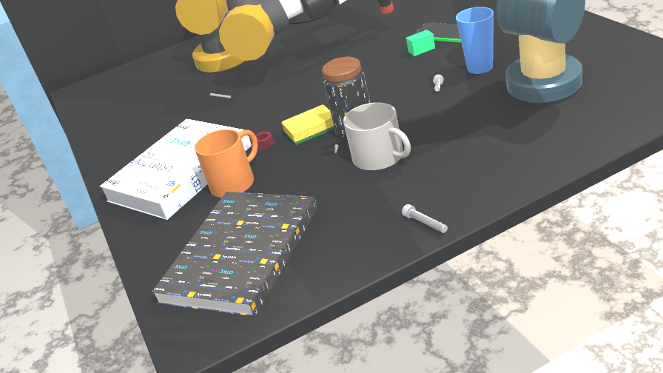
Question: Along the viewing direction, how far away is the mug located at x=377, y=140?
(a) 56 cm
(b) 244 cm
(c) 117 cm
(d) 27 cm
Answer: (c) 117 cm

Question: Which of point x=580, y=67 and the block located at x=420, y=43 is the camera farther from?
(a) point x=580, y=67
(b) the block located at x=420, y=43
Answer: (b) the block located at x=420, y=43

Question: The sponge located at x=308, y=125 — depth?
(a) 132 cm
(b) 222 cm
(c) 374 cm
Answer: (a) 132 cm

Question: the jar located at x=344, y=89 vs point x=468, y=320, which is further away
(a) point x=468, y=320
(b) the jar located at x=344, y=89
Answer: (a) point x=468, y=320

